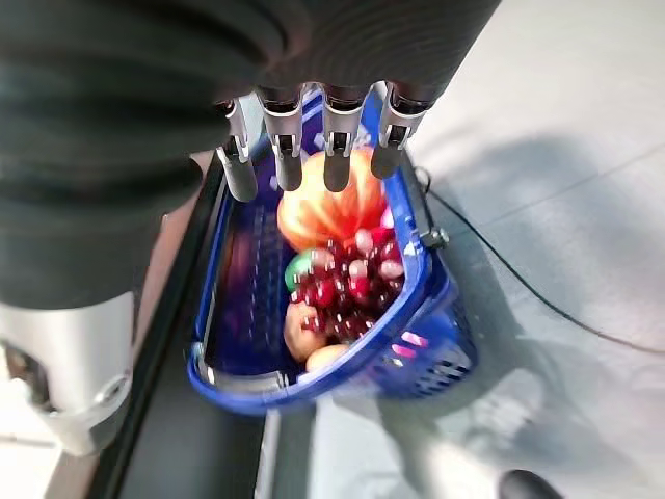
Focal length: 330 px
### How far is point column 637, row 252 from me, looking through this camera? Use centimeters. A rough figure will do. Number only.
52

### Work out which of point column 626, row 230 and point column 123, row 415 is closer to the camera.
point column 123, row 415

### dist point column 637, row 252 to point column 623, row 181? Use centimeters. A rough figure will do. Number only.
14

### Tell which is farther away: point column 285, row 469 or point column 623, row 181.
point column 285, row 469

### Checking: how far is point column 516, row 386 from my camera right now? Use centimeters. A rough figure will do. Number only.
54

### How far off is point column 262, row 220 from whoever took this picture? Use centimeters. A rough figure will do. Number only.
60

